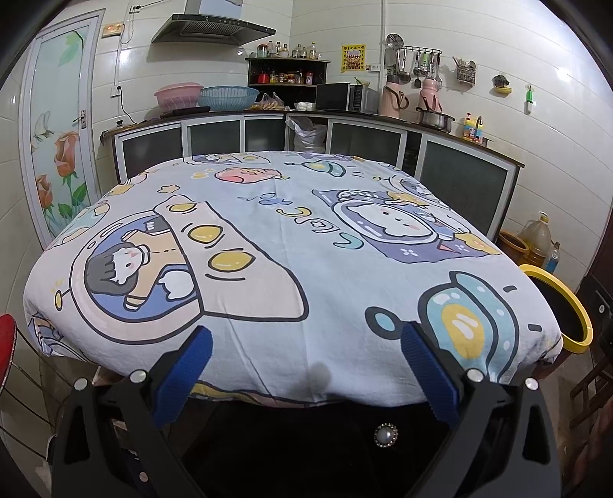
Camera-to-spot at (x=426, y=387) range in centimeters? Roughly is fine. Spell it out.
Eight centimetres.
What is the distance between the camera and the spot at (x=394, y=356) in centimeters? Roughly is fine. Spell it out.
Fifteen centimetres.
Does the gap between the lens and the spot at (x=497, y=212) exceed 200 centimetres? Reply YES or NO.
NO.
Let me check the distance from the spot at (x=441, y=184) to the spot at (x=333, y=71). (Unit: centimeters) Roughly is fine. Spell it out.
One hundred sixty-one centimetres.
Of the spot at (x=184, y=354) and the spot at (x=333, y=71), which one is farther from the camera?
The spot at (x=333, y=71).
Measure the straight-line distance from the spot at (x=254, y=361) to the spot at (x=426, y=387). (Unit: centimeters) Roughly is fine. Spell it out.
Eleven centimetres.
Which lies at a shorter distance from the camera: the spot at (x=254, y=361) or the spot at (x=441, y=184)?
The spot at (x=254, y=361).
